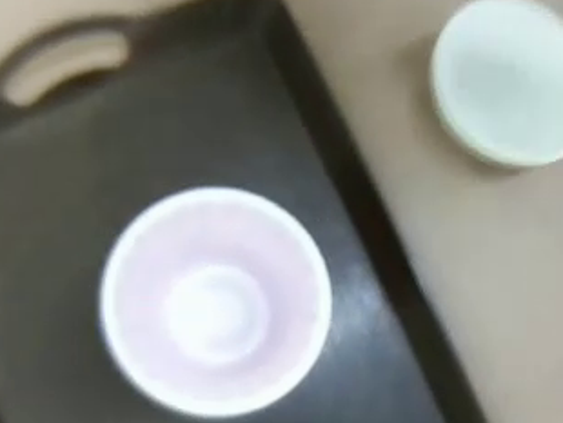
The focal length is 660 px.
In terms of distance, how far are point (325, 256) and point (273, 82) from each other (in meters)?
0.119

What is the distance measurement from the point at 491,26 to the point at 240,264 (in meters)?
0.220

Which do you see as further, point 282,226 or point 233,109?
point 233,109

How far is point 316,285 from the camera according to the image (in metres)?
0.289

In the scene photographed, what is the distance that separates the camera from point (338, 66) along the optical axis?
436 millimetres

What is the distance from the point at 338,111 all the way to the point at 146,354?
0.607 ft

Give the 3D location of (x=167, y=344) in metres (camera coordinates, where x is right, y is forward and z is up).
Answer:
(-0.062, 0.350, -0.071)

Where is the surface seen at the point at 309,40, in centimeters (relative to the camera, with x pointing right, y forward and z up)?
(1.8, 43.7, 11.6)

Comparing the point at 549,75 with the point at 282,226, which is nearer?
the point at 282,226

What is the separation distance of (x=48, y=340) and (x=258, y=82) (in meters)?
0.210

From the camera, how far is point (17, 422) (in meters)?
0.362

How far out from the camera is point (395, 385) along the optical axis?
1.313 feet

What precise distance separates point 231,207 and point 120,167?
130 millimetres

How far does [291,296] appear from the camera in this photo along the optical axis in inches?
12.89

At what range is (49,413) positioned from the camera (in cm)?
36.7

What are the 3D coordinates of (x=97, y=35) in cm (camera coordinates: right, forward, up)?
(-12.1, 41.5, 11.8)

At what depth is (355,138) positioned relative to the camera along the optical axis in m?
0.394

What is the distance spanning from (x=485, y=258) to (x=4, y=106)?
13.01 inches

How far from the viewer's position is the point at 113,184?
0.400 metres

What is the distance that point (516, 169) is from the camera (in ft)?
1.433
